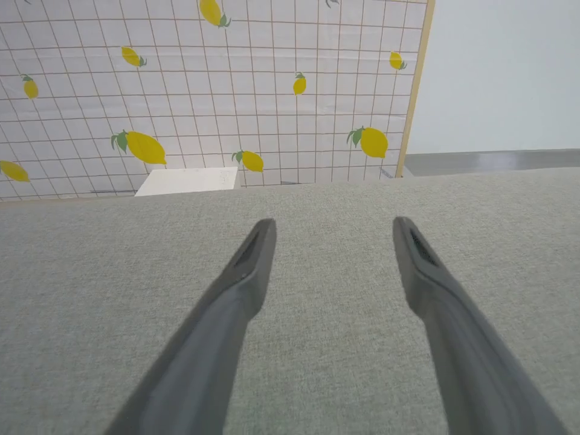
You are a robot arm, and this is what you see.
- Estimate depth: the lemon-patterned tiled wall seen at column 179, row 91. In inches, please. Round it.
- Looks like 27 inches.
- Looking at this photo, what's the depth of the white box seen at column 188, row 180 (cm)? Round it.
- The camera is 78 centimetres from the white box seen at column 188, row 180.
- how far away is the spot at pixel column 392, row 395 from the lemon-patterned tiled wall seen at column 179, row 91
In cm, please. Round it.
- ~74 centimetres
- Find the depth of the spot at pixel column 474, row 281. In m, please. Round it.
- It's about 0.19 metres away.
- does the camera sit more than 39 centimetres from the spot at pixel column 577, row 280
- no
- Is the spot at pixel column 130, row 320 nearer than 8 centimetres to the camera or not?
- no
